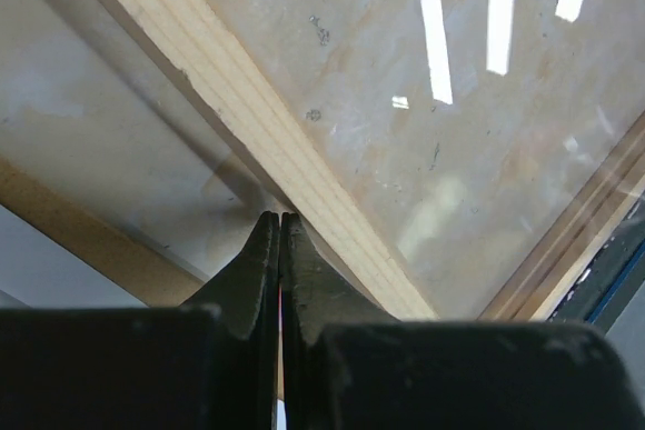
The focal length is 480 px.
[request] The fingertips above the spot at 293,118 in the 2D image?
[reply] no
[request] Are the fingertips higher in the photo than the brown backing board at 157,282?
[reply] yes
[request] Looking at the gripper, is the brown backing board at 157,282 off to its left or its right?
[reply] left
